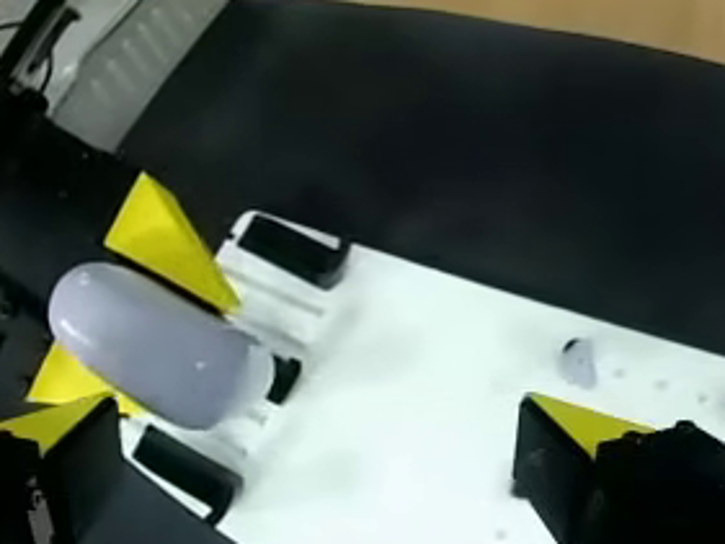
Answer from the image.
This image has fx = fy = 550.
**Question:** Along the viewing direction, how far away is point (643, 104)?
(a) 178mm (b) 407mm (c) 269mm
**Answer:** c

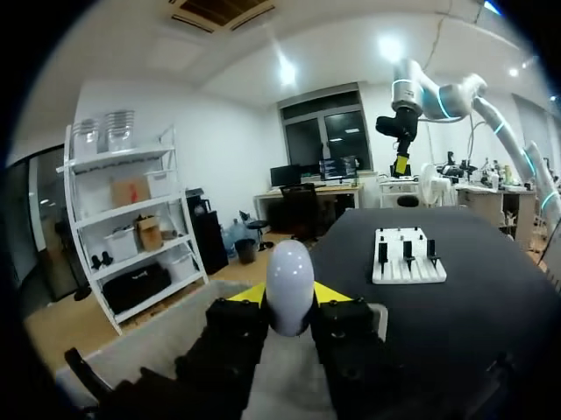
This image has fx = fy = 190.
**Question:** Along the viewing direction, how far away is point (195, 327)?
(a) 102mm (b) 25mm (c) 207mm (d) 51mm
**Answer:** c

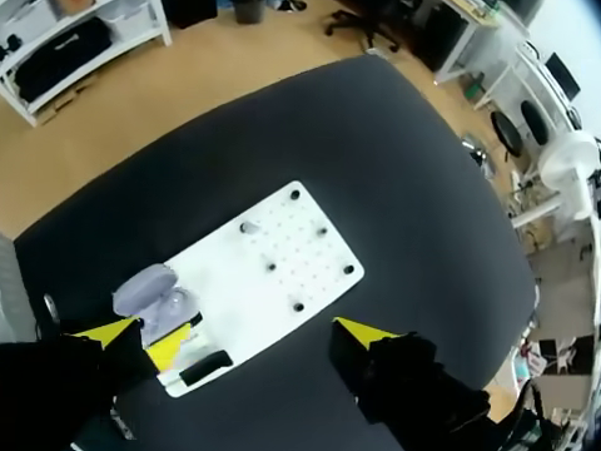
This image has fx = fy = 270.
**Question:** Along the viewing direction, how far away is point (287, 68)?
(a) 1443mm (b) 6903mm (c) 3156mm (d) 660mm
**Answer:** a

